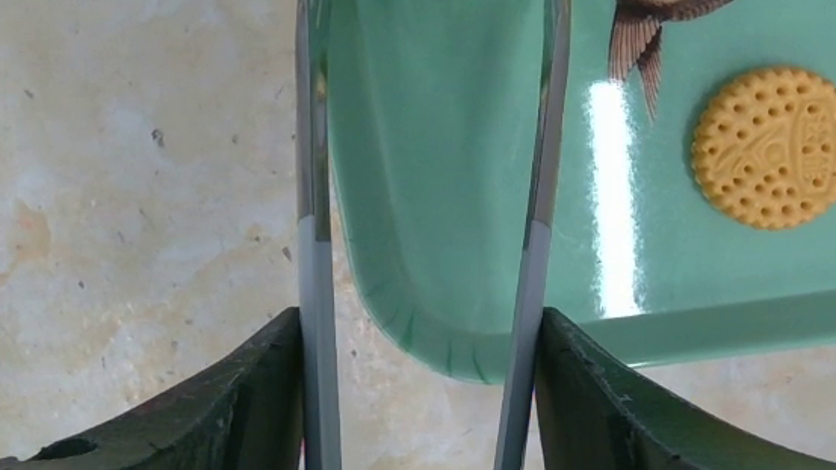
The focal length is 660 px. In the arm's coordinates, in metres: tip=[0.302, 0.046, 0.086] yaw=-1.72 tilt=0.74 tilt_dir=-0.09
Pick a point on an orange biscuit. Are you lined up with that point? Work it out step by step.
Orange biscuit: at (777, 132)
Spot straight below the gripper: (438, 266)
Error right in the picture ≈ 0.102 m
Error up in the picture ≈ 0.044 m
Picture right, in the arm's axes = (cos(yaw), sin(yaw)) = (cos(-1.72), sin(-1.72)) = (-0.149, -0.989)
Picture up, in the arm's axes = (-sin(yaw), cos(yaw)) = (0.989, -0.149)
Move = error right × picture right + error up × picture up = 0.102 × (-0.149, -0.989) + 0.044 × (0.989, -0.149) = (0.028, -0.107) m
New position = tip + move = (0.302, 0.046) + (0.028, -0.107) = (0.330, -0.061) m
Length of the move = √(0.028² + (-0.107)²) = 0.111 m
Lined up (within 0.02 m)? 0.111 ≥ 0.02, so no
